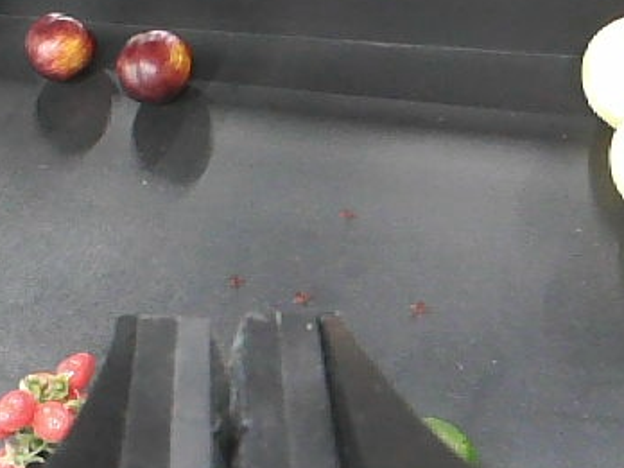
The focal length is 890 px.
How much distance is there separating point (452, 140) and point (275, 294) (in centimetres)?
19.0

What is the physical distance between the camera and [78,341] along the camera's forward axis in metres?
0.59

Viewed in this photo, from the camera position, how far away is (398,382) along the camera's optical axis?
1.766 ft

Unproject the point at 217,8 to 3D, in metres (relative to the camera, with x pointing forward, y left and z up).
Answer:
(0.798, 0.086, 0.209)

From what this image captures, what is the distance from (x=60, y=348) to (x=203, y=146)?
208 mm

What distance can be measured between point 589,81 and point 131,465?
0.61 meters

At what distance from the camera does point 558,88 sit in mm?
704

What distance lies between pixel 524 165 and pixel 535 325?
0.14 metres

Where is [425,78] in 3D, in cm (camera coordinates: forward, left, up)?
(73.3, -9.4, 12.9)

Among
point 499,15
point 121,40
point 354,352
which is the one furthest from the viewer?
point 121,40

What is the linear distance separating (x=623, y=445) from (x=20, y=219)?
44.2 centimetres

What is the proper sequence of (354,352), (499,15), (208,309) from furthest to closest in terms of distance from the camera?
(499,15)
(208,309)
(354,352)

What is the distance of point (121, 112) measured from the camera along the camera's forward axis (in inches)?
29.61

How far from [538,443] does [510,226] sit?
6.26 inches

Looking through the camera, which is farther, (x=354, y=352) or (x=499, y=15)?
(x=499, y=15)

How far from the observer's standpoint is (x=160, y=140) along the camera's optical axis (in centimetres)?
72.0

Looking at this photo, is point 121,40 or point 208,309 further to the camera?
point 121,40

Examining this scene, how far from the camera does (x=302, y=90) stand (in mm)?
742

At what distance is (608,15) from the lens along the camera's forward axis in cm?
69.0

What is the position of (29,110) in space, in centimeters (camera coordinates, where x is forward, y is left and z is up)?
(77.1, 25.4, 11.1)

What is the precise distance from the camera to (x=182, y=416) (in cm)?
9.2

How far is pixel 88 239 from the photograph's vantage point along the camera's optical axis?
2.136 feet

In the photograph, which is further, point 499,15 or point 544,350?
point 499,15
